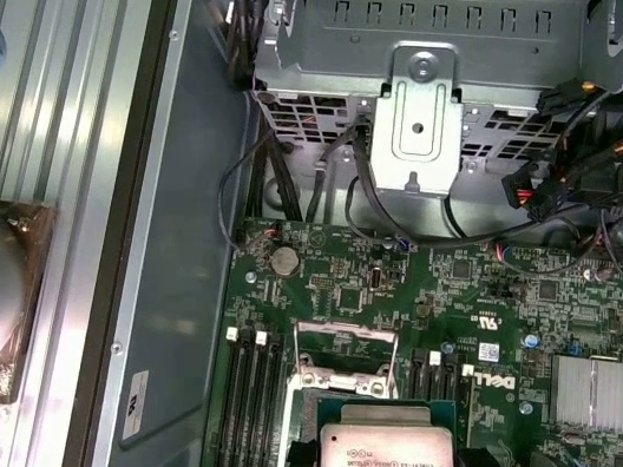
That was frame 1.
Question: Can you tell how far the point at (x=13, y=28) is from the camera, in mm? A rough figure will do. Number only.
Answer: 328

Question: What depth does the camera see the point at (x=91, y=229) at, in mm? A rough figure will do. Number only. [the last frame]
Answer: 298

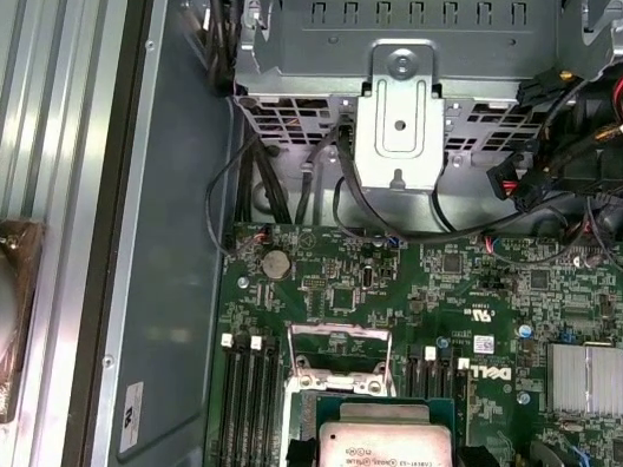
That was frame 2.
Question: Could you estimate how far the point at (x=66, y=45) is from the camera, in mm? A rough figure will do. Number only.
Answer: 329

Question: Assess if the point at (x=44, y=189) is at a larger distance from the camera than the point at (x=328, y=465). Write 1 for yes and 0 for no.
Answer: 1

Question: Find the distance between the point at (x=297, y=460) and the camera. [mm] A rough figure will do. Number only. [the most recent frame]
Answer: 129

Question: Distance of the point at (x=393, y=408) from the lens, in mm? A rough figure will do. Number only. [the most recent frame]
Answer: 138

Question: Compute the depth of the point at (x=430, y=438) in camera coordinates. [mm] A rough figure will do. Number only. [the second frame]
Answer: 123

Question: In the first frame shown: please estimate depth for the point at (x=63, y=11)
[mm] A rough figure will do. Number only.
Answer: 332

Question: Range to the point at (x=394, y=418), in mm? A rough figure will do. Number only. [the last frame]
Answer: 135

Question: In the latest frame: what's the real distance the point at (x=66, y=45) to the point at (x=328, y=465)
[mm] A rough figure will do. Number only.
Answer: 334

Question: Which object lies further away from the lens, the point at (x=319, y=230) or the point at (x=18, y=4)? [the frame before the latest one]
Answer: point at (x=18, y=4)

